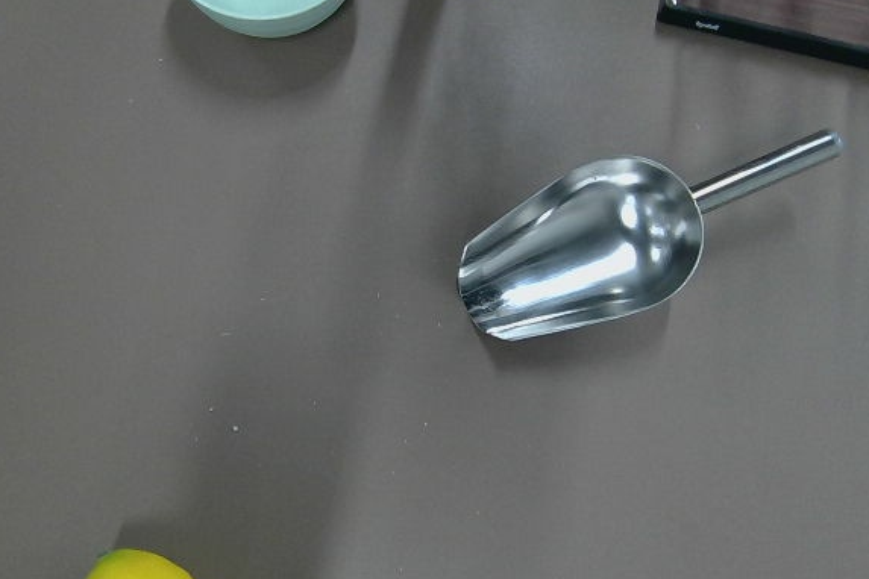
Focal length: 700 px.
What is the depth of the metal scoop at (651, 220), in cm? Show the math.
Physical span: about 8.8 cm
Edge pixels: (635, 157), (670, 296)
Span in pixels = sqrt((670 - 635)^2 + (296 - 157)^2) = 143 px
Distance from the camera = focal length * physical span / span in pixels = 700 * 8.8 / 143 = 43.1 cm
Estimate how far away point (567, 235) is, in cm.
43.6
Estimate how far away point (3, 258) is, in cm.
46.1
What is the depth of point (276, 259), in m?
0.460
